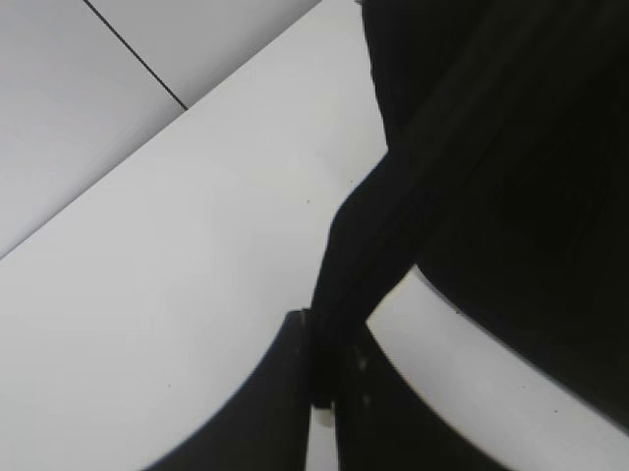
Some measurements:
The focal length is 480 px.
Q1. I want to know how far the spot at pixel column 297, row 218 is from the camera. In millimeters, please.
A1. About 349 mm.

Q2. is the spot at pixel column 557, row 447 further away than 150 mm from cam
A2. Yes.

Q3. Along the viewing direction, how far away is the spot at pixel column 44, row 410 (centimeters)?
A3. About 35.2 cm.

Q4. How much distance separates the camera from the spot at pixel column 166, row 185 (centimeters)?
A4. About 41.9 cm.

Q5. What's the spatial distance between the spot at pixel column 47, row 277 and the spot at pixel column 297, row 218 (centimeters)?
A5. About 23.8 cm.

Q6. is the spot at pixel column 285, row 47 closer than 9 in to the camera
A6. No.

